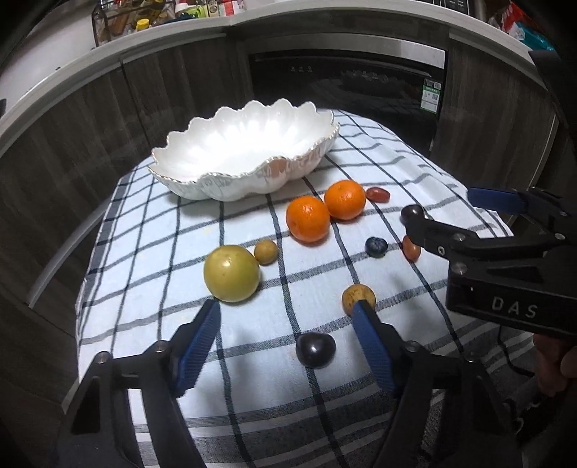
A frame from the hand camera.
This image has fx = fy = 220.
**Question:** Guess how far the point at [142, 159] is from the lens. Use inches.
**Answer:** 19 inches.

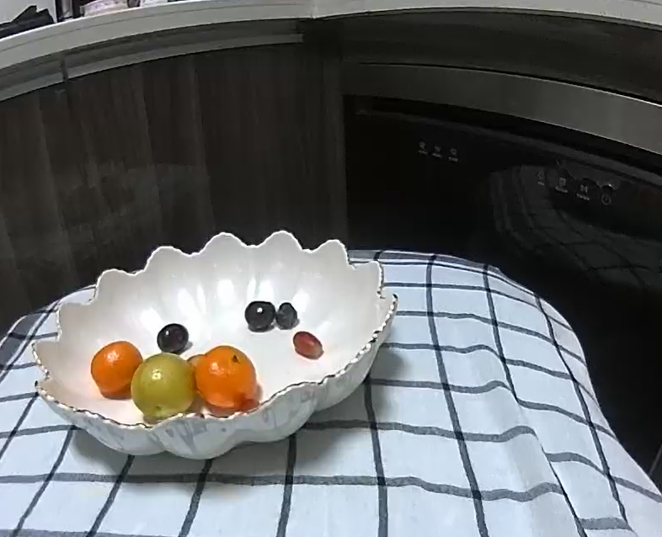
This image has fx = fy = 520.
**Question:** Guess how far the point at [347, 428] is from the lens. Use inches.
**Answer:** 14 inches.

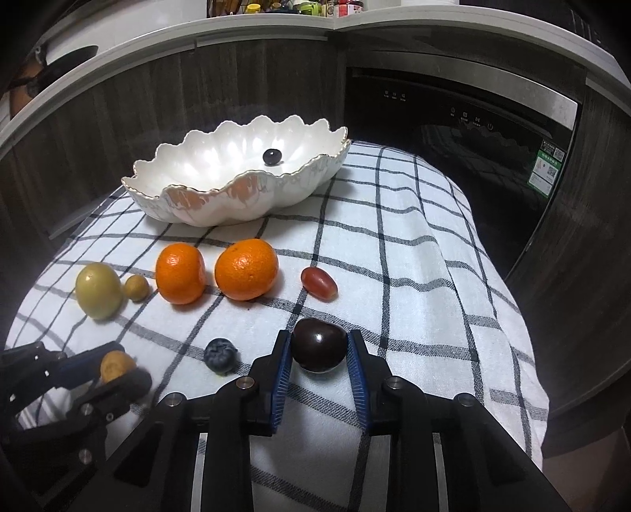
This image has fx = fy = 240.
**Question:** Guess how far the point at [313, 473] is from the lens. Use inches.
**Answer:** 3 inches.

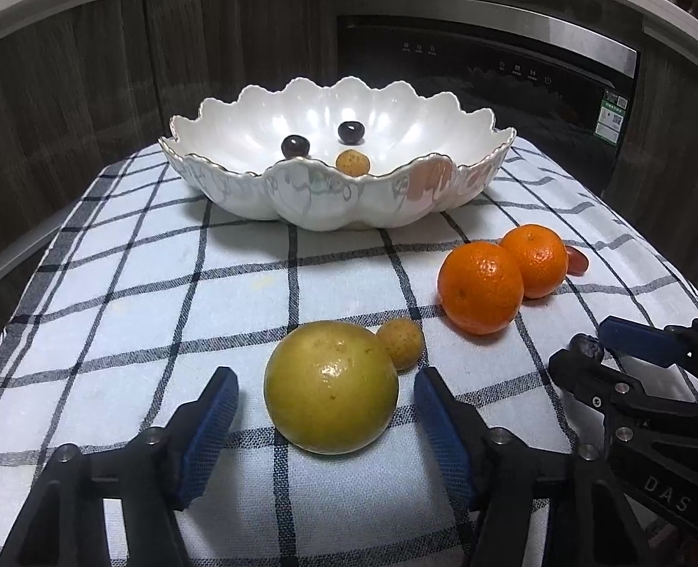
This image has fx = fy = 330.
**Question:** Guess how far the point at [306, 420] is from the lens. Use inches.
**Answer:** 4 inches.

